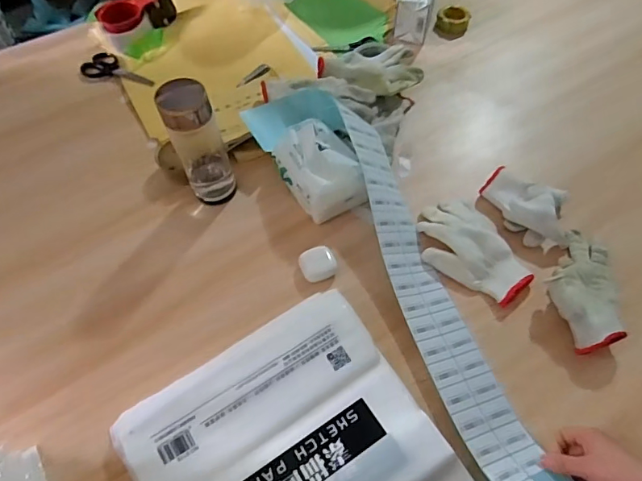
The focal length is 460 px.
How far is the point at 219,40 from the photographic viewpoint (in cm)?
91.5

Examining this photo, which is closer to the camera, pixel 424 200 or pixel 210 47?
pixel 424 200

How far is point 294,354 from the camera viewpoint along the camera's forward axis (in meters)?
0.565

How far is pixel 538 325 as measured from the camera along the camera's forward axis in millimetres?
596

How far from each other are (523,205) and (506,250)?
7.4 cm

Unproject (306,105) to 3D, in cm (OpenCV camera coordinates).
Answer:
(-2.2, -22.2, 76.9)

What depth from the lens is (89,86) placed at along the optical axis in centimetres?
87.8

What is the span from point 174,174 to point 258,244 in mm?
177

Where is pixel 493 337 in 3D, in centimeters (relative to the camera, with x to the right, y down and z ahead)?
(23.0, 13.0, 60.1)

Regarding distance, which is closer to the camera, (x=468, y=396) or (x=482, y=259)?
(x=468, y=396)

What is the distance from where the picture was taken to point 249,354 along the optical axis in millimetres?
583

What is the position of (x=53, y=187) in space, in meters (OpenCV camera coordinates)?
(-0.421, -0.084, 0.766)

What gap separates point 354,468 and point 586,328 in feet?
1.103

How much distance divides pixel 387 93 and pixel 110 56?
1.759 ft

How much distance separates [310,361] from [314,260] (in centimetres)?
14.7

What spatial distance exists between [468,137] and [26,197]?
0.724 m

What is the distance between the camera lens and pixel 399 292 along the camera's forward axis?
2.017 ft

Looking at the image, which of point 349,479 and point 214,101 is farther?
point 214,101

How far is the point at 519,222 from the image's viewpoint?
668mm

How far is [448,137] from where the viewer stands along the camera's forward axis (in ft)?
2.680

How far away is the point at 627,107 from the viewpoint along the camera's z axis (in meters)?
0.844

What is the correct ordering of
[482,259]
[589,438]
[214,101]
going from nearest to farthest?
[589,438], [482,259], [214,101]

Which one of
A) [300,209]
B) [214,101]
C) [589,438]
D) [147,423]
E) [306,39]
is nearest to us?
[589,438]
